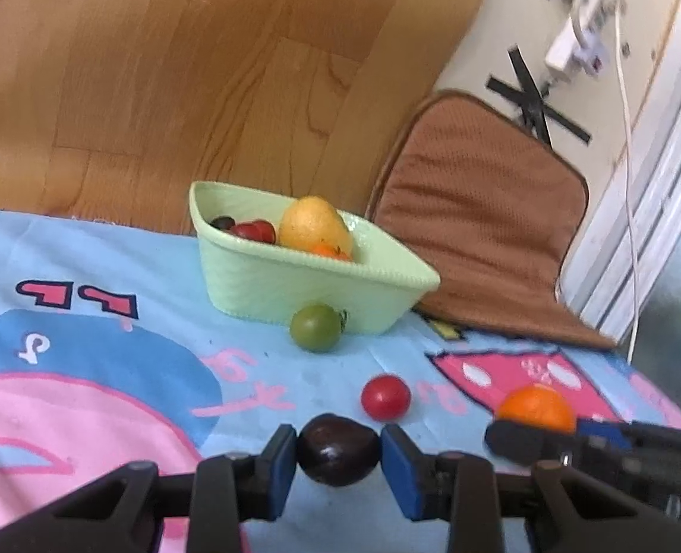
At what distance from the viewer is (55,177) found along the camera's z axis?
0.335 metres

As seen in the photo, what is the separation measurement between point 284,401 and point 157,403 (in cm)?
6.3

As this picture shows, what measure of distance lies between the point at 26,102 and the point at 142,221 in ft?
0.541

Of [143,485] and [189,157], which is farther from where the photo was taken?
[189,157]

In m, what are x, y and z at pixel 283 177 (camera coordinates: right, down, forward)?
(-0.057, -0.102, 0.442)

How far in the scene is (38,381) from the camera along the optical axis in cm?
15.5

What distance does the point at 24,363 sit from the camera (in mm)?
159

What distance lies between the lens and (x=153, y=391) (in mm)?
181

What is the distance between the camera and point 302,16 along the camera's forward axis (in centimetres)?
34.9

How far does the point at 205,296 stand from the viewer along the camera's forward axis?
27.8 centimetres

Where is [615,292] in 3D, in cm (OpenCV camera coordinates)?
(45.5, 1.4, 63.3)

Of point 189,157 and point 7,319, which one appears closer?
point 7,319

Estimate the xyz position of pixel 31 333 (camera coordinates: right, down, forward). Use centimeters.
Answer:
(-15.2, 2.3, 17.8)

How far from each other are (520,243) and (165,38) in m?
0.506

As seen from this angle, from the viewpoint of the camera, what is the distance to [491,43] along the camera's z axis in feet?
1.456

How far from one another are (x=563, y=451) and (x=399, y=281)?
15.2 centimetres

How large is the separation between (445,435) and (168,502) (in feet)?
0.582

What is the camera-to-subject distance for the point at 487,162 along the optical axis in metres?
0.498

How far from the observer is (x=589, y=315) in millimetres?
676

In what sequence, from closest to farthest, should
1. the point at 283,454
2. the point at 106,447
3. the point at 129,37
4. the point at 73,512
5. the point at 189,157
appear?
the point at 73,512 → the point at 283,454 → the point at 106,447 → the point at 129,37 → the point at 189,157

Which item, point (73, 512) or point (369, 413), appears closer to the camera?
point (73, 512)

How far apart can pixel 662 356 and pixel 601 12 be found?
0.506 meters

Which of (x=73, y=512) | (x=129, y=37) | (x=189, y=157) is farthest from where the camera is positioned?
(x=189, y=157)
